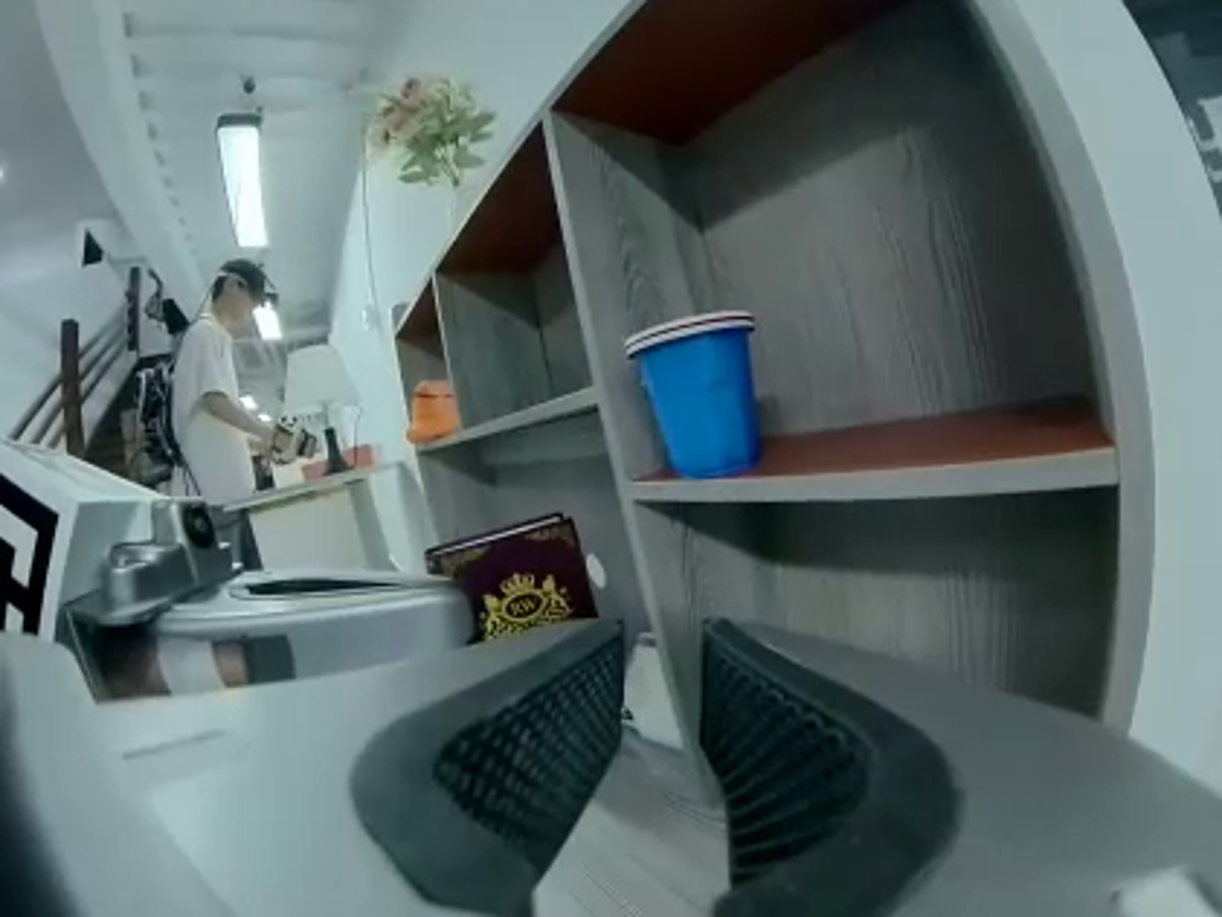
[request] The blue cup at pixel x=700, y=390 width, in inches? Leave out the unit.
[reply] 2.3
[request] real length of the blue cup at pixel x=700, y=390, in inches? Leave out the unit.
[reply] 3.5
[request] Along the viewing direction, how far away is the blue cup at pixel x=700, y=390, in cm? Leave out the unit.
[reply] 22.7
